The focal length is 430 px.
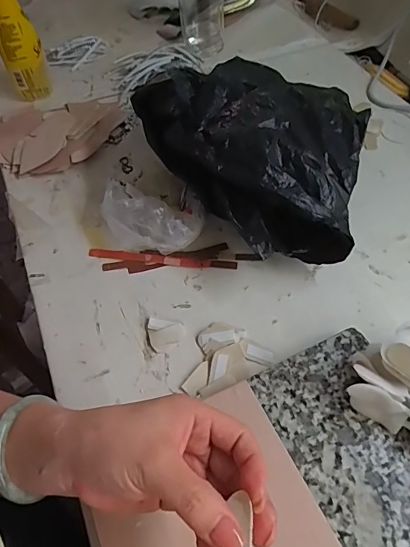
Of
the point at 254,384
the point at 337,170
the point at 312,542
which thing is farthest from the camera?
the point at 337,170

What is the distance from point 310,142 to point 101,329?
0.962 ft

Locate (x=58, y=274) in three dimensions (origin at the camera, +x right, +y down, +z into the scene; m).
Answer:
(-0.173, 0.001, 0.501)

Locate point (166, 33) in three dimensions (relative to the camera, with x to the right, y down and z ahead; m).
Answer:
(-0.077, -0.479, 0.822)

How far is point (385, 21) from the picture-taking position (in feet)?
2.771

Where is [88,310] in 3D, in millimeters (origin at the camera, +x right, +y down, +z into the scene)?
(-128, 41, 470)

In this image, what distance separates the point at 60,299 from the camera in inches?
18.95

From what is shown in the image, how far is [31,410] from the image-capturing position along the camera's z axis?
0.299 m

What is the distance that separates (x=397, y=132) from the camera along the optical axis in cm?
61.7

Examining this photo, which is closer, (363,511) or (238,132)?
(363,511)

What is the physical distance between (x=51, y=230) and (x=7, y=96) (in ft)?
1.058

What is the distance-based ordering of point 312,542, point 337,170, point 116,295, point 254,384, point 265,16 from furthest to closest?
point 265,16, point 116,295, point 337,170, point 254,384, point 312,542

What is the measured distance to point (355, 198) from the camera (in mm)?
547

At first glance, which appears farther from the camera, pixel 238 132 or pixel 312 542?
pixel 238 132

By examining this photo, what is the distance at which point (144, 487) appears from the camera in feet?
0.787

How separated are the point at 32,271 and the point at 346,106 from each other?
40.9 centimetres

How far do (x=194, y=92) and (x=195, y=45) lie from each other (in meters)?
0.366

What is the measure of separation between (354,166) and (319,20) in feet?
1.978

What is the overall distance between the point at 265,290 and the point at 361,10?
0.737 m

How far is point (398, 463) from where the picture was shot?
0.354 meters

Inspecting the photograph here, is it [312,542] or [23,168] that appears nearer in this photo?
[312,542]

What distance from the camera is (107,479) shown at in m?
0.246

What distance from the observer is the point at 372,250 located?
502 millimetres
